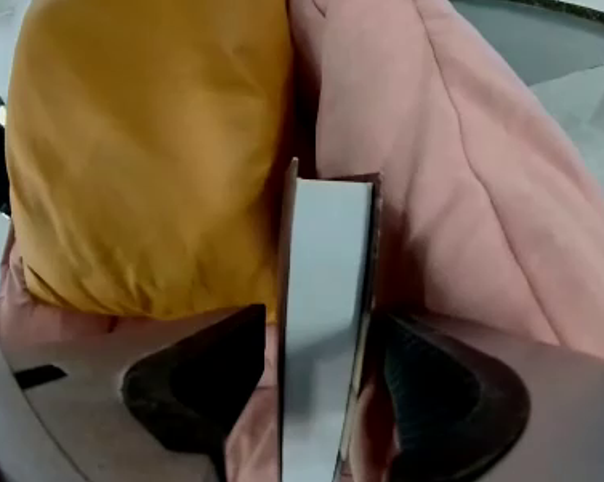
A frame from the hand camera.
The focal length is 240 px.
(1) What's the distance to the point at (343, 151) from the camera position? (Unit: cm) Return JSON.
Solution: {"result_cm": 15.7}
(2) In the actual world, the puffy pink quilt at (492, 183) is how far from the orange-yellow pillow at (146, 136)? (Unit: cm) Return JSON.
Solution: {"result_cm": 24.8}
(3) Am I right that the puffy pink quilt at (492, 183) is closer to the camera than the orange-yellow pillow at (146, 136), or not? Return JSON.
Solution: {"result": true}
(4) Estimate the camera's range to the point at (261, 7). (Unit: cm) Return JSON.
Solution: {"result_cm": 15.9}
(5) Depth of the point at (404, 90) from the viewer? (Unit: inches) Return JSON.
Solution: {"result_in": 4.2}
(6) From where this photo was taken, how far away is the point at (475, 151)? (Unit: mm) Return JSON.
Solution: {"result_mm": 87}
